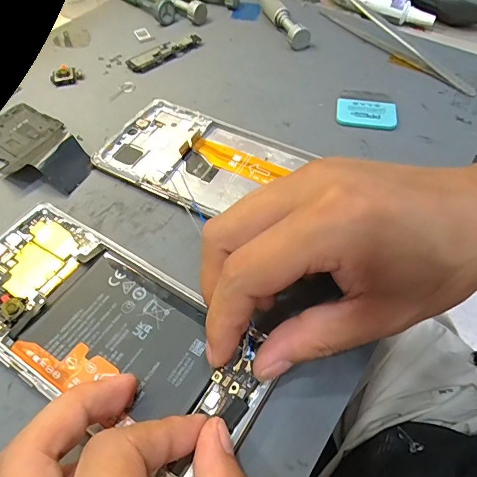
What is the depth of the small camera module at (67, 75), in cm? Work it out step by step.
Opposite edges: (50, 79), (82, 73)
Actual size ≈ 2.5 cm
Size in the image = √((82 − 50)² + (79 − 73)²) = 33 px
Focal length ≈ 390 px
Distance = focal length × actual size / size in the image = 390 × 2.5 / 33 = 29.5 cm
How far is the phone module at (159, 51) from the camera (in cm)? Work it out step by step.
Opposite edges: (129, 68), (200, 36)
Actual size ≈ 6.3 cm
Size in the image = √((200 − 129)² + (68 − 36)²) = 78 px
Distance = focal length × actual size / size in the image = 390 × 6.3 / 78 = 31.5 cm
